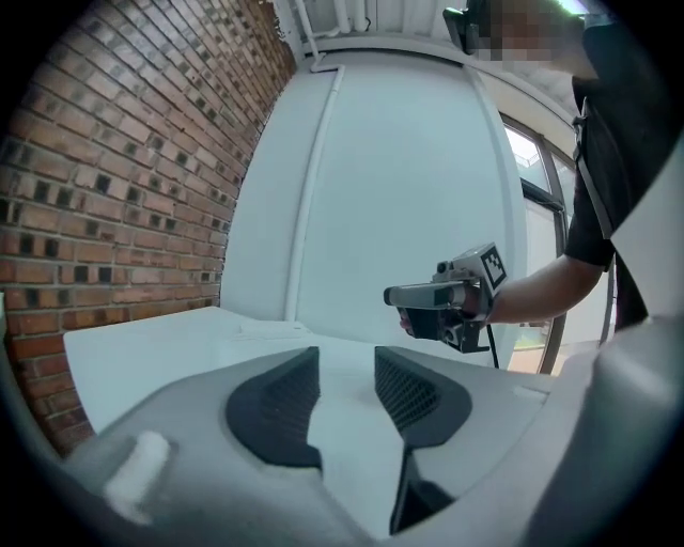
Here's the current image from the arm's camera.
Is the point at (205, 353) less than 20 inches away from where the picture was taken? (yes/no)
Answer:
yes
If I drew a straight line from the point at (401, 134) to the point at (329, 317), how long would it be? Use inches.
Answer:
35.0 inches
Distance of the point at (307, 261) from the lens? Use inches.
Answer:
24.8 inches
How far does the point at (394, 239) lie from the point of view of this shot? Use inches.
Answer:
23.3 inches
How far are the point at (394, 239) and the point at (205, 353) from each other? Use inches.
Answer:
27.2 inches
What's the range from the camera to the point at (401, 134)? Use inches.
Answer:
23.9 inches
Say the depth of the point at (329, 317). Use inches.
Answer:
23.9 inches
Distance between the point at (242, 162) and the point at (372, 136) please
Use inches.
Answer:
25.7 inches
